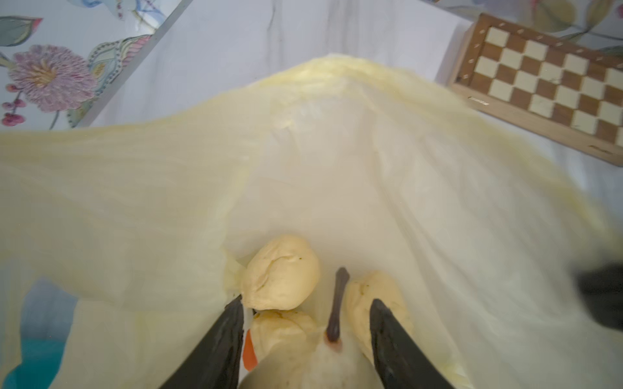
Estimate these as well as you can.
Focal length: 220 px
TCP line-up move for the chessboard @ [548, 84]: Right: 12.5in, then up: 2.9in.
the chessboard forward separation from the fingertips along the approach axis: 9.9in.
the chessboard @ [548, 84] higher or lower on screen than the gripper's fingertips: Higher.
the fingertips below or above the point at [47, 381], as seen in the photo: Above.
